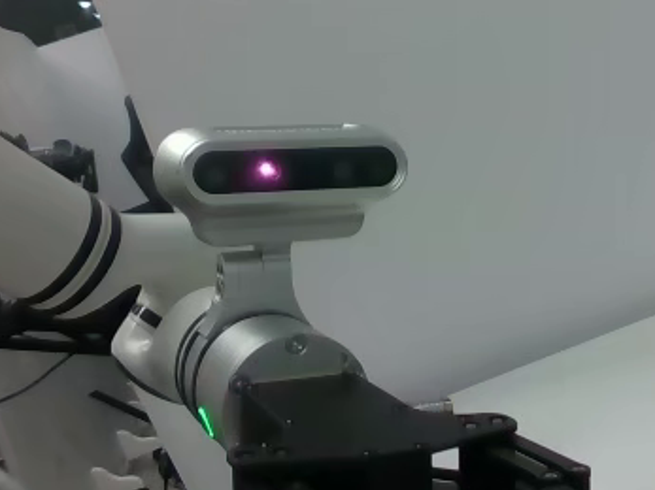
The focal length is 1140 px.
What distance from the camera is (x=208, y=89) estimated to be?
82.7 cm

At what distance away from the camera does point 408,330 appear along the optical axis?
2.817ft

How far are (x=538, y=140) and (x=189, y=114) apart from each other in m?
0.258

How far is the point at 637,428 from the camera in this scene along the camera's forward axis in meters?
0.646

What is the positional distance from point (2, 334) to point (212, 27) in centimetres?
87.6

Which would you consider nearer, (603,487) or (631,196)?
(603,487)

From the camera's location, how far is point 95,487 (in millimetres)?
3362

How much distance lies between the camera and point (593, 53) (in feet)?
2.760

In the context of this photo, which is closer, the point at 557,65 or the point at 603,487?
the point at 603,487

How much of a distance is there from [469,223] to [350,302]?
0.107 m

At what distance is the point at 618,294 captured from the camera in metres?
0.866

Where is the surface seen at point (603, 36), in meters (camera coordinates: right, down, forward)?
(0.206, -0.156, 0.840)

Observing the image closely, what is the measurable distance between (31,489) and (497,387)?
2424mm

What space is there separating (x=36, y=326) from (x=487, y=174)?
96.9cm

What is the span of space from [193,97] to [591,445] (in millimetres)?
378

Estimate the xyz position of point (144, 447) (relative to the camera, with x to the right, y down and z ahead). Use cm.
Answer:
(-56.8, 63.4, 368.2)

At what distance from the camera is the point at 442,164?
2.774 ft

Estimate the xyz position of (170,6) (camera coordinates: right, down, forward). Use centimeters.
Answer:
(-11.0, -16.9, 81.8)

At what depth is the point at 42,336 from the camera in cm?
172.4

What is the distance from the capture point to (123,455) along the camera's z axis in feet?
11.836

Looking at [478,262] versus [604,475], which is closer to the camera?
[604,475]
